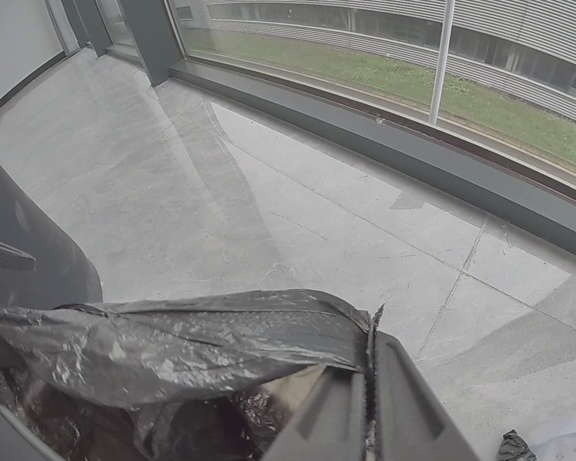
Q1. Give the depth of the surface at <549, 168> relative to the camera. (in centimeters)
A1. 29.0cm

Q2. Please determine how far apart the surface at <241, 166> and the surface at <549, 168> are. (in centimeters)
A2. 56.8cm

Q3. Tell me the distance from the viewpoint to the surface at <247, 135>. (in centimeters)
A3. 60.8cm

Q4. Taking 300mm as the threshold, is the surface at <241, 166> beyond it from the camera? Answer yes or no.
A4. yes

